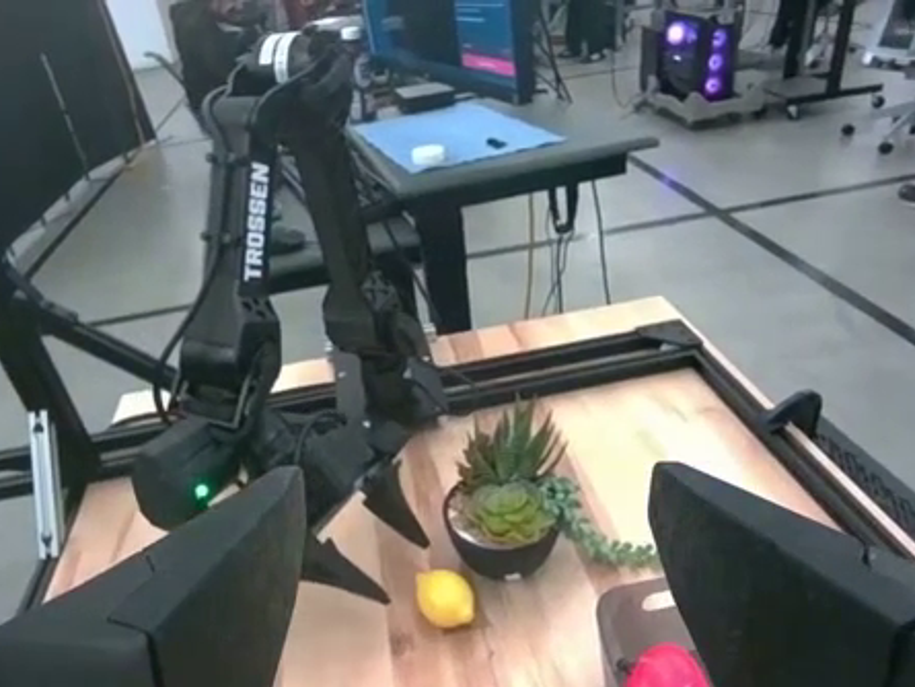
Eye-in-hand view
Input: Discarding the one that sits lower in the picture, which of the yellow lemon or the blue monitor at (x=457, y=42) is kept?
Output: the blue monitor
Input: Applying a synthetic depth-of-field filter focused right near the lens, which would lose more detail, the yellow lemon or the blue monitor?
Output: the blue monitor
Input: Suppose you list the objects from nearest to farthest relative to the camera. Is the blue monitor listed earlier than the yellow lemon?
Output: no
